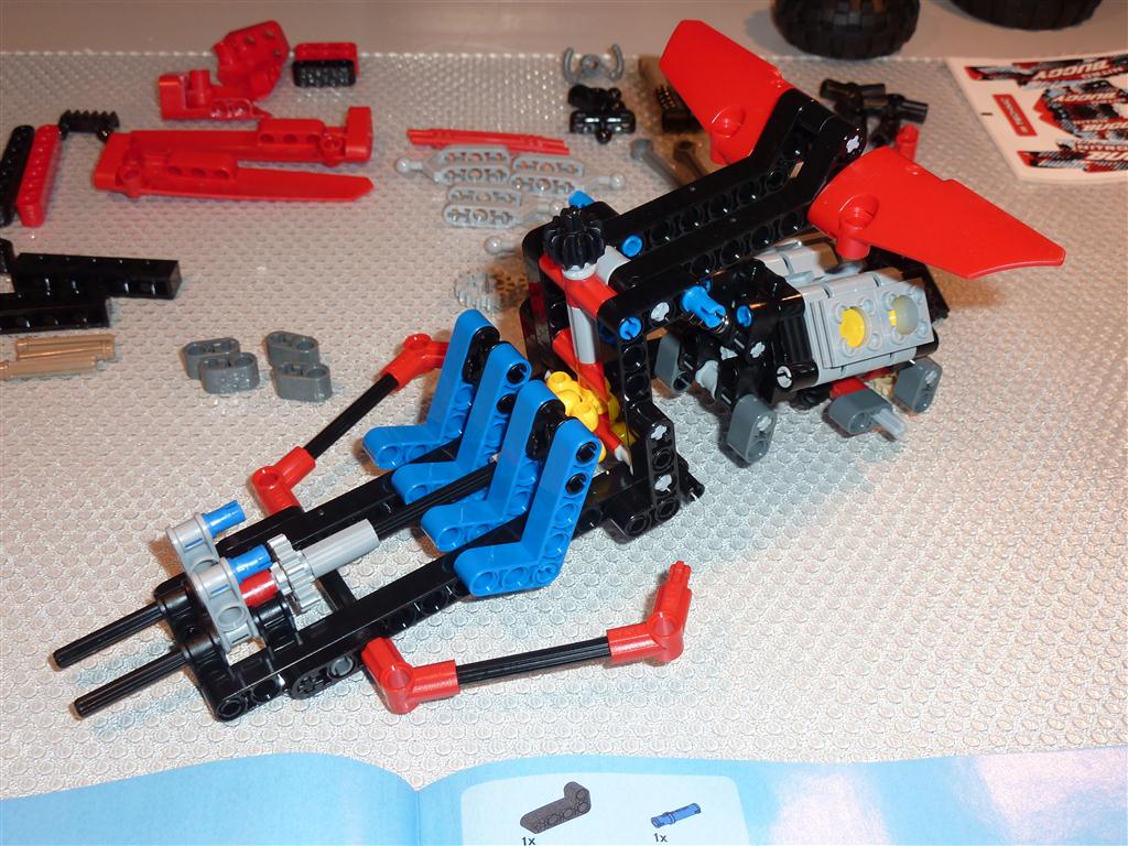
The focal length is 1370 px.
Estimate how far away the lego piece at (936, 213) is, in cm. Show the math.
Endpoints: (850, 163), (1056, 266)
Real size ≈ 4.8 cm
Apparent size = √((1056 - 850)² + (266 - 163)²) = 230 px
Distance from the camera = focal length · real size / apparent size = 1370 · 4.8 / 230 = 28.6 cm
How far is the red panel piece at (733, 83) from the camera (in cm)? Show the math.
Endpoints: (659, 59), (765, 127)
Real size ≈ 3.1 cm
Apparent size = √((765 - 659)² + (127 - 59)²) = 126 px
Distance from the camera = focal length · real size / apparent size = 1370 · 3.1 / 126 = 33.7 cm
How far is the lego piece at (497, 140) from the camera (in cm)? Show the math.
Endpoints: (406, 136), (567, 146)
Real size ≈ 5.6 cm
Apparent size = √((567 - 406)² + (146 - 136)²) = 161 px
Distance from the camera = focal length · real size / apparent size = 1370 · 5.6 / 161 = 47.7 cm
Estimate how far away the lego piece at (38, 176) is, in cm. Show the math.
Endpoints: (50, 124), (26, 228)
Real size ≈ 3.5 cm
Apparent size = √((50 - 26)² + (228 - 124)²) = 107 px
Distance from the camera = focal length · real size / apparent size = 1370 · 3.5 / 107 = 44.8 cm
